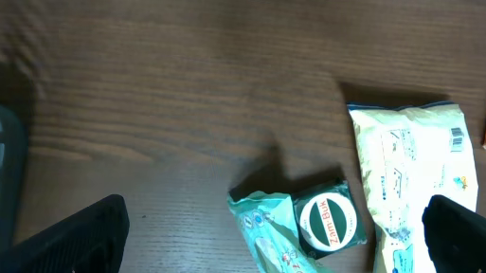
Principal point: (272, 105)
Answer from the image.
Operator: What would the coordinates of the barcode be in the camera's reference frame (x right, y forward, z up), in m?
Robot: [0.177, 0.294, -0.027]
